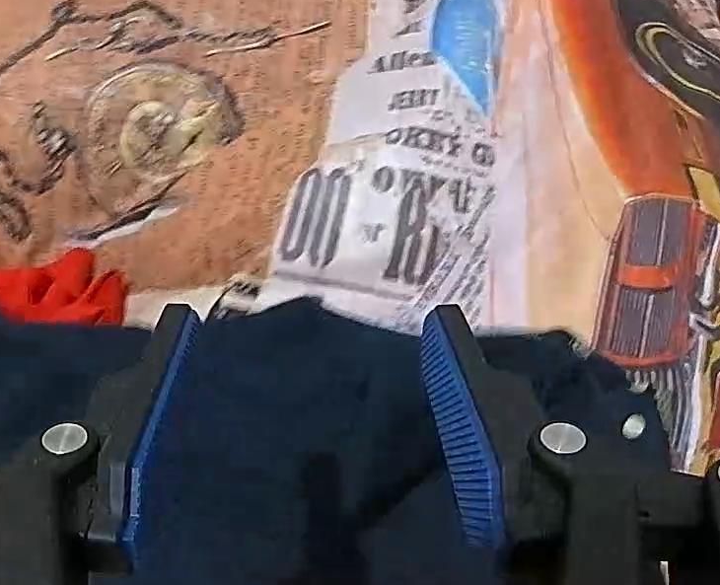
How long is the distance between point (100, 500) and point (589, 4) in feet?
1.53

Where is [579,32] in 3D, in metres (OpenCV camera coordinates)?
(0.165, -0.183, 0.393)

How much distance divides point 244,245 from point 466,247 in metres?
0.12

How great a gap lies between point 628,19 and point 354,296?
1.058 ft

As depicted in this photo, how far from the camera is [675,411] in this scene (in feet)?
0.89

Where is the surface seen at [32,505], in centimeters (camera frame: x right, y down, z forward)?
(-3.9, 2.8, 6.3)

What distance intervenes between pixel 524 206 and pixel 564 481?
289 millimetres

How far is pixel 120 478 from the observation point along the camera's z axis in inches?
2.86

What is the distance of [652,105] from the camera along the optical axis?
0.38 m

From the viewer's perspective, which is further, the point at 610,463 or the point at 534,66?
the point at 534,66

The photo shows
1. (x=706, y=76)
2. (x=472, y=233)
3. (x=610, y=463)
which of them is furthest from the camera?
(x=706, y=76)

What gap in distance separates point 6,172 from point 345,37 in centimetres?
28.9

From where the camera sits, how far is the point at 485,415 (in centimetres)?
8.8

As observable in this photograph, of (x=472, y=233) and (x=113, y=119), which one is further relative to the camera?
(x=113, y=119)

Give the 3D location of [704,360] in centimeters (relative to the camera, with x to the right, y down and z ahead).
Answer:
(18.3, 4.4, 28.5)

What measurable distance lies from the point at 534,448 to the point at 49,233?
1.463 ft

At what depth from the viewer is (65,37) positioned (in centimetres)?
42.1

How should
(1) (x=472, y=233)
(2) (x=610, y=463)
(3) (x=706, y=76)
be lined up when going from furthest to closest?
(3) (x=706, y=76) > (1) (x=472, y=233) > (2) (x=610, y=463)

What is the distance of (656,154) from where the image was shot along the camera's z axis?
14.27 inches

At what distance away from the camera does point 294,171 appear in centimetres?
34.6

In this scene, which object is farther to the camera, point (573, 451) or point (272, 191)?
point (272, 191)

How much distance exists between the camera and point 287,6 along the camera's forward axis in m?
0.45

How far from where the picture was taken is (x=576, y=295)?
324 millimetres
